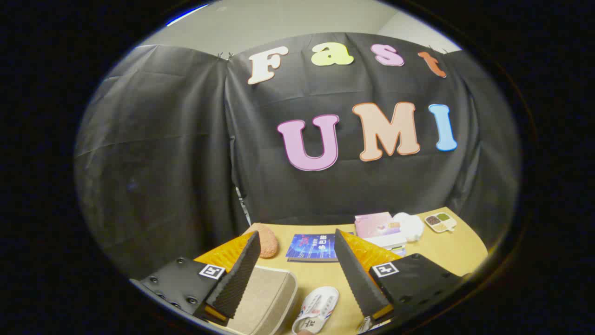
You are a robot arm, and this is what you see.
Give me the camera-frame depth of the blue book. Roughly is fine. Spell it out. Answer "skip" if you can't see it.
Fifty-three centimetres
